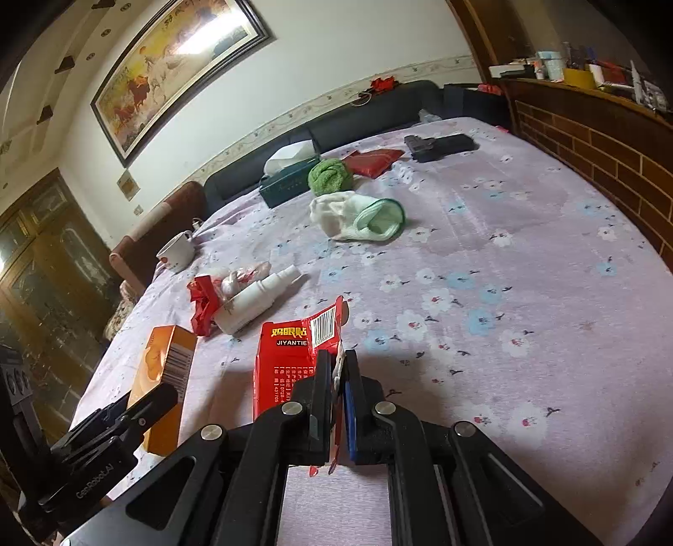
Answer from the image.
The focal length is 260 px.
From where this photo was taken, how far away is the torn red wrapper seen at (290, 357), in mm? 145 millimeters
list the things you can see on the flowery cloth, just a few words red packets, orange box, white bottle, cup, green ball, white and green cloth, dark green box, black item
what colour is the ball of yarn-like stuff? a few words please green
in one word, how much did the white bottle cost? unknown
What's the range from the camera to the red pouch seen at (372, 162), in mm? 419 millimeters
